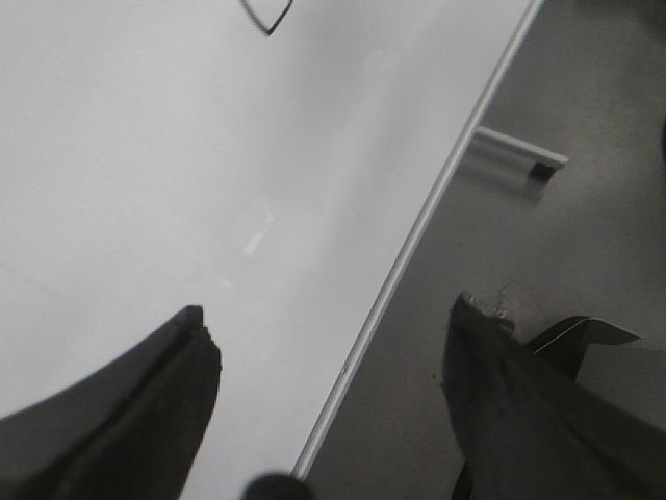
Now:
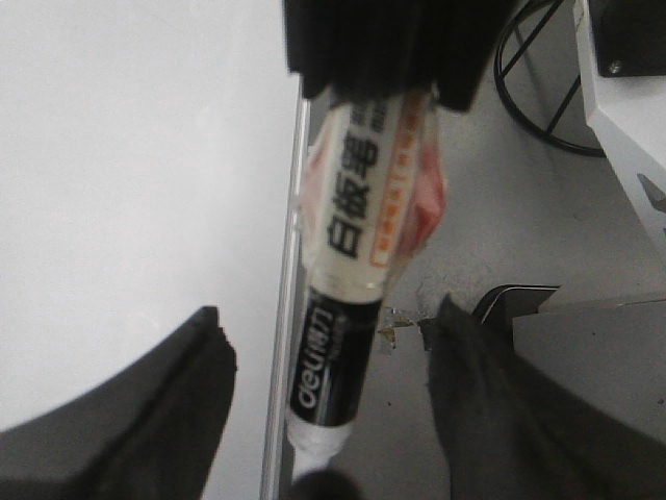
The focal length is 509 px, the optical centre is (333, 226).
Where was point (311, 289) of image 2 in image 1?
moved
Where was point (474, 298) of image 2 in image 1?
[554, 317]
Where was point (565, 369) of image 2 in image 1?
[629, 396]
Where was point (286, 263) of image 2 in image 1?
[441, 174]
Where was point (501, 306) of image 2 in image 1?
[579, 331]
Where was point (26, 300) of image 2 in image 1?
[280, 93]
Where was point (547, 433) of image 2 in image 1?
on the gripper
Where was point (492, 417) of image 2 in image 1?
on the gripper
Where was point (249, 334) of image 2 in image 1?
[394, 212]
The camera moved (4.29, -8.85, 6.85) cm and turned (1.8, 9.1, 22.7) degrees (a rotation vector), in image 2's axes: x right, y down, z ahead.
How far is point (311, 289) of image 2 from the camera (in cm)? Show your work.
Same point in image 1: it moved, so can't triangulate
Depth by eye: about 9.5 cm
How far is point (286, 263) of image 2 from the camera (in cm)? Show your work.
Same point in image 1: (441, 174)
Lens distortion: small
Without the rotation = (441, 174) rotated by (-1.8, -9.1, -22.7) degrees = (336, 169)
Parallax in y = 169 - 263 = -94 px
Pixels from centre = 169 - 226 = -57 px
Depth = (focal length * move down - pixels from centre * move ahead) / parallax = (509 * (-8.85) - (-57) * 6.85) / (-94) = (-4504.65 - (-390.45)) / (-94) = -4114.2 / (-94) = 43.8 cm
